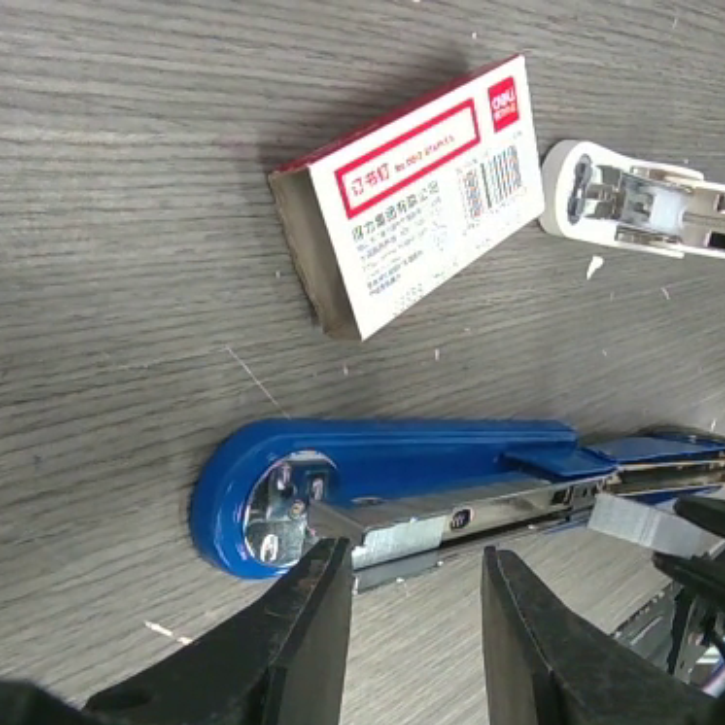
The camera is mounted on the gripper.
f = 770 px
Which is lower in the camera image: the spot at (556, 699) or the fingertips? the spot at (556, 699)
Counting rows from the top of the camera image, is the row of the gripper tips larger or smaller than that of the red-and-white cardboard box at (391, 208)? larger
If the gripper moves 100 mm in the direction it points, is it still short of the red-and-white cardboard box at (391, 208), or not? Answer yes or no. no
